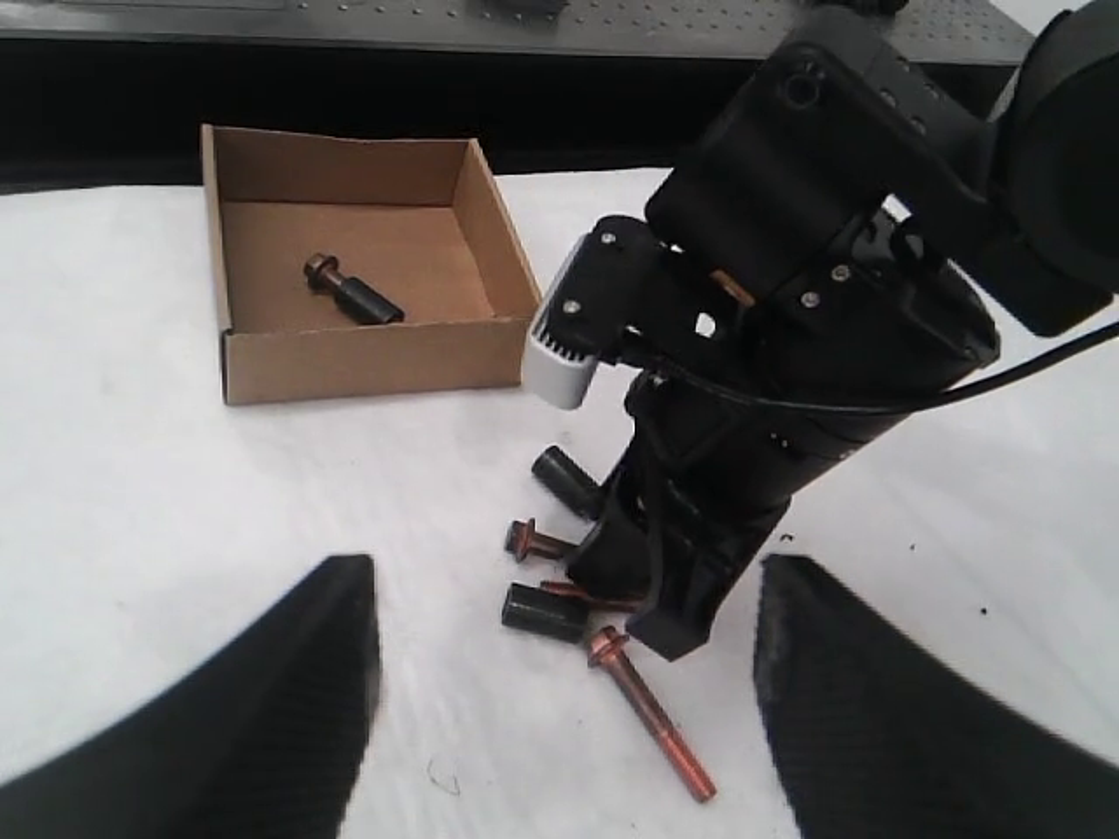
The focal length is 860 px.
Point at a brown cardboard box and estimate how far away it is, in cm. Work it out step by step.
Position in the image: (376, 366)
Endpoints: (211, 266), (520, 245)
Size in the image = √((520 - 211)² + (266 - 245)²) = 310 px
True size ≈ 15.3 cm
Distance = focal length · true size / size in the image = 860 · 15.3 / 310 = 42.4 cm
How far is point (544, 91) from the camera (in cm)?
62.1
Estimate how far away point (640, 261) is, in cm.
26.0
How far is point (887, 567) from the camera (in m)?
0.44
